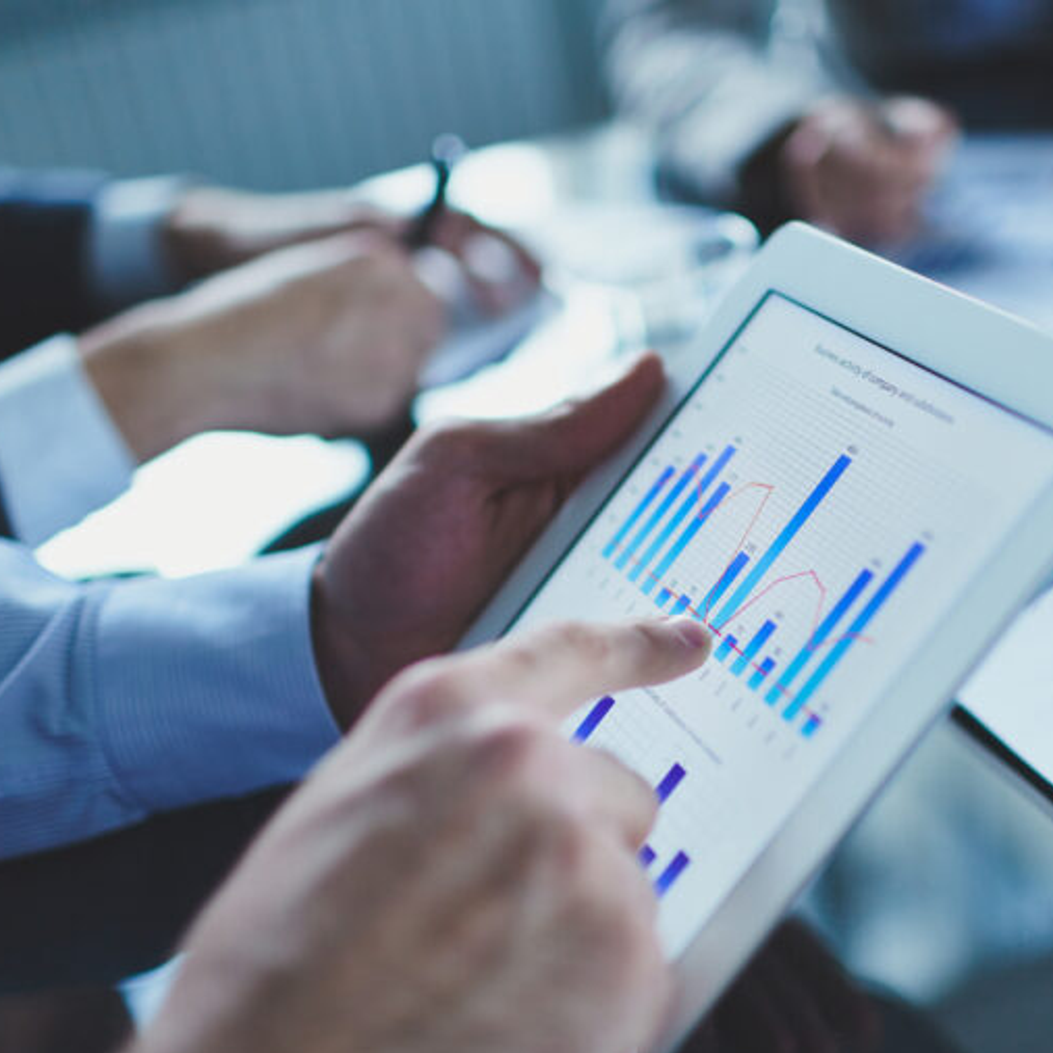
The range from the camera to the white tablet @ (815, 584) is 46.4cm.
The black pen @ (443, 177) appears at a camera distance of 80.0cm.
